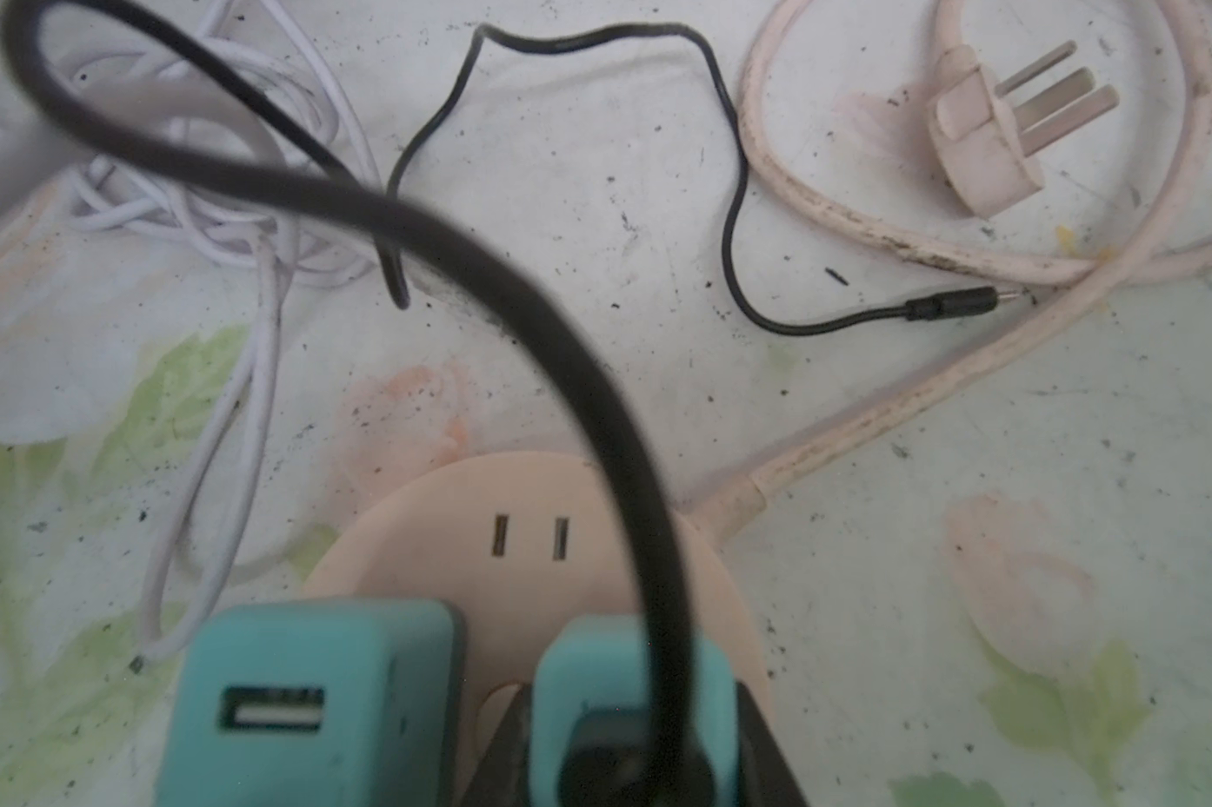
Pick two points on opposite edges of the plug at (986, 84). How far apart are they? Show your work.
Real size ≈ 3.8 cm
Edge pixels: (954, 47), (1042, 149)
Size in pixels = sqrt((1042 - 954)^2 + (149 - 47)^2) = 135 px
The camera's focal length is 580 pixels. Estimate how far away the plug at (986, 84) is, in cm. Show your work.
Depth = focal length * real size / size in pixels = 580 * 3.8 / 135 = 16.3 cm
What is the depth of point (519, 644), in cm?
11.8
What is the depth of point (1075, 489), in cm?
15.4
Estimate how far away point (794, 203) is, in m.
0.17
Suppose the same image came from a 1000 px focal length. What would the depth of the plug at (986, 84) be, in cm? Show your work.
Depth = focal length * real size / size in pixels = 1000 * 3.8 / 135 = 28.1 cm
